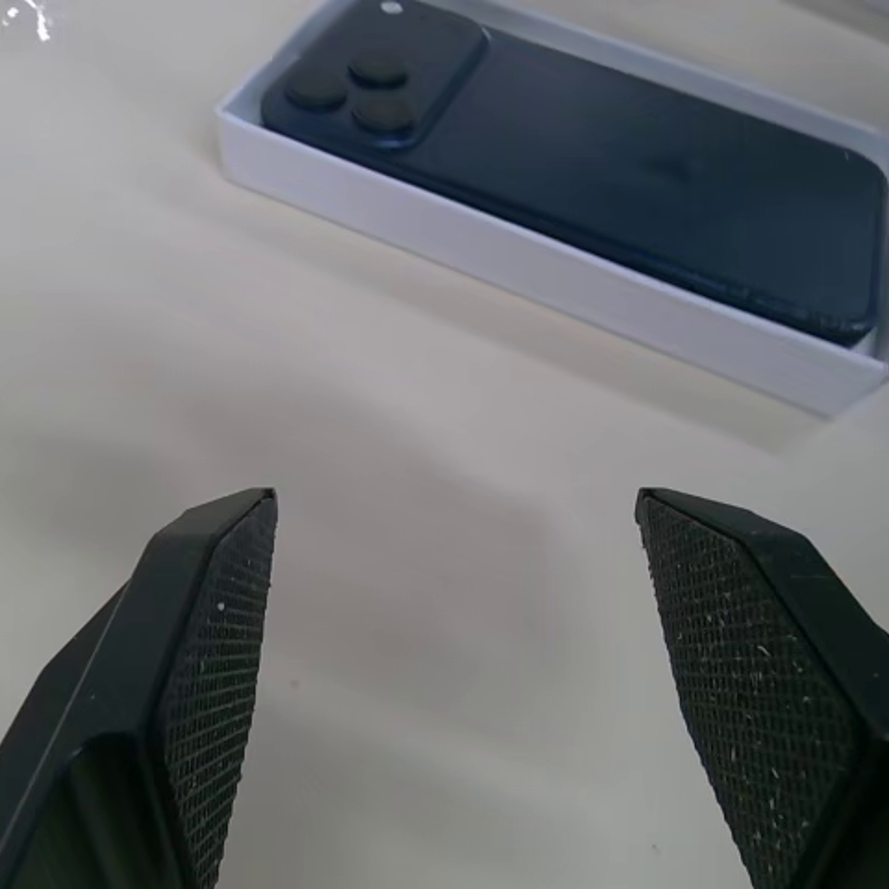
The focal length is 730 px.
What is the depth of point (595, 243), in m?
0.165
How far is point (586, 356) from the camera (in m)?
0.174
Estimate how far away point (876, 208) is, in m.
0.185
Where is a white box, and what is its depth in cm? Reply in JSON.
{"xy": [821, 375], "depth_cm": 16.2}
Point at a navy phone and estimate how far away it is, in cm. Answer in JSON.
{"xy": [647, 212], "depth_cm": 17.0}
